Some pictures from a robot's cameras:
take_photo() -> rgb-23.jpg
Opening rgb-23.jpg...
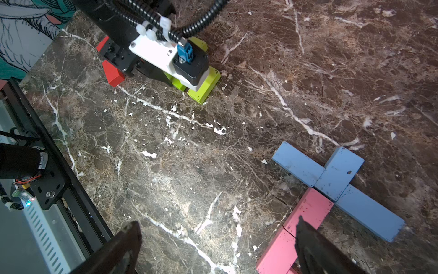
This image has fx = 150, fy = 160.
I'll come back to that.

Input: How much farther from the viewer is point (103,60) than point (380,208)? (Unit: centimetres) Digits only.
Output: 19.0
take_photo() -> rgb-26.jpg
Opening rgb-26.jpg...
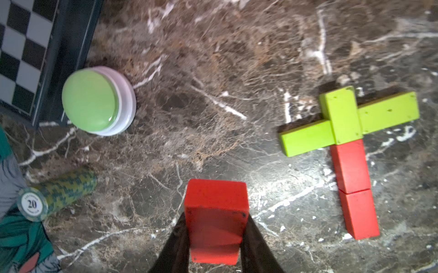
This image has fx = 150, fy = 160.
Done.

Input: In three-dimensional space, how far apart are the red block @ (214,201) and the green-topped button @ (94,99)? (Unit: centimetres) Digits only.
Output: 19.6
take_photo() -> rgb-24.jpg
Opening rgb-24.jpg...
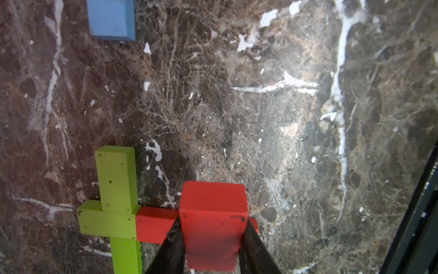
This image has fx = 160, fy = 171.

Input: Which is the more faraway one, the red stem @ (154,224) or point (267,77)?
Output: red stem @ (154,224)
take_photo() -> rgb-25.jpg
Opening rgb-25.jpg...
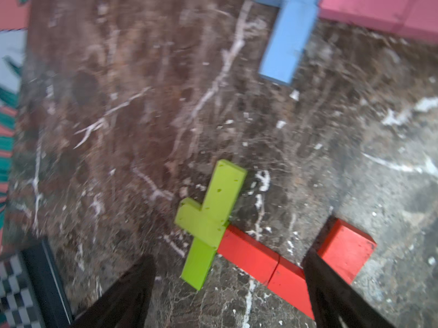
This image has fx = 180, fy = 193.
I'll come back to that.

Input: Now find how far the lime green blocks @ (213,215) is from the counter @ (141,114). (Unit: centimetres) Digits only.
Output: 15.5
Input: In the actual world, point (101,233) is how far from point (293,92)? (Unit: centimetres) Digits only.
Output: 33.1
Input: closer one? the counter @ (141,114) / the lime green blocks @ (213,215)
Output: lime green blocks
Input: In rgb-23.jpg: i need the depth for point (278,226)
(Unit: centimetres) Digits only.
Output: 21.0
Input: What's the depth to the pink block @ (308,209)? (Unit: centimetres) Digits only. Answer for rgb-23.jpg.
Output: 19.4
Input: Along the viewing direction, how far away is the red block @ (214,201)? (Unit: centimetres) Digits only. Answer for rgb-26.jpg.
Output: 7.2
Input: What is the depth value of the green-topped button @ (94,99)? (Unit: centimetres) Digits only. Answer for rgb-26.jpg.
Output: 18.5
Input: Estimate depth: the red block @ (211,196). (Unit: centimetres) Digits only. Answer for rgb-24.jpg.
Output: 7.8
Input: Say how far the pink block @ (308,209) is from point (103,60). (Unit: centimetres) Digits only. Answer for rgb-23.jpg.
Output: 49.5
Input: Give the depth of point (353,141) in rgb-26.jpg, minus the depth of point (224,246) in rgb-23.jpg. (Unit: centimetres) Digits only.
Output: -3.9
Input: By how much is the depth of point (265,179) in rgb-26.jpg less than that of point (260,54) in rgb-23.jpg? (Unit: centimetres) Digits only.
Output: 5.6
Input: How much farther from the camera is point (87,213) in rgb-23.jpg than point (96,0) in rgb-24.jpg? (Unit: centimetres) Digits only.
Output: 18.5
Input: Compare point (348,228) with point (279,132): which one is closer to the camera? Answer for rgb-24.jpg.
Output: point (279,132)
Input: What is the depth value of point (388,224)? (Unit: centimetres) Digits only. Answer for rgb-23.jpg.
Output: 17.2
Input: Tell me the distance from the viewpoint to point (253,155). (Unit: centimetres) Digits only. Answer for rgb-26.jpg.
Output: 21.0
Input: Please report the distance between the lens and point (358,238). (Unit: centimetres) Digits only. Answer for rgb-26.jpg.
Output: 19.6
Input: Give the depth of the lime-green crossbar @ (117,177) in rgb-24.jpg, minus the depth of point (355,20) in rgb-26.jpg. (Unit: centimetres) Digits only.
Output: -3.1
